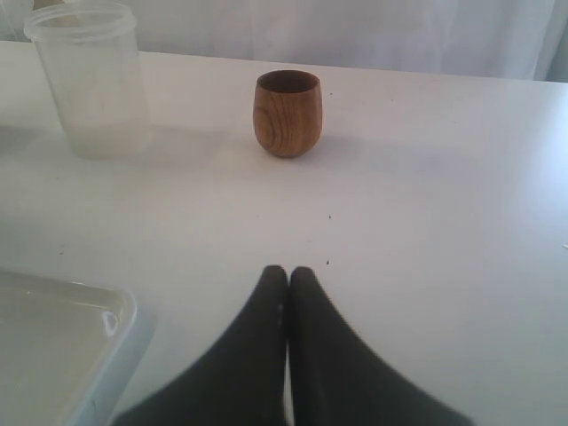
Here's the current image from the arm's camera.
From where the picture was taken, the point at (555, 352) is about three hundred four millimetres away.
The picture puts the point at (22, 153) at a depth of five hundred twenty-six millimetres.
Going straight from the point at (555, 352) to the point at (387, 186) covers two hundred twelve millimetres.
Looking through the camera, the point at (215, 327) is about three hundred nineteen millimetres away.
